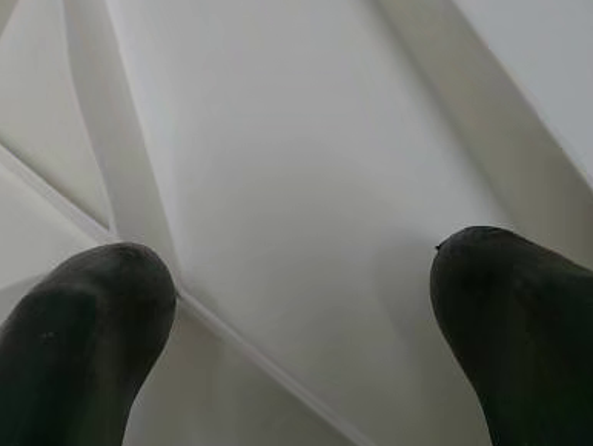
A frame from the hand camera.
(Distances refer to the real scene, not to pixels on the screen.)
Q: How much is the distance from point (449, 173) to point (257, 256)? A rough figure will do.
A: Looks like 41 millimeters.
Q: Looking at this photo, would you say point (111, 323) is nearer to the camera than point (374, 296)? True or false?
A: True.
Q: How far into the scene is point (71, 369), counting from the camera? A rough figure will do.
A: 63 millimeters, roughly.
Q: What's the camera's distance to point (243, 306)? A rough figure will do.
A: Point (243, 306) sits about 120 millimeters away.
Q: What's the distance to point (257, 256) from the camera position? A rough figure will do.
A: It's roughly 125 millimeters from the lens.
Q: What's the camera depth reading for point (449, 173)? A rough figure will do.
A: The camera is 125 millimeters from point (449, 173).
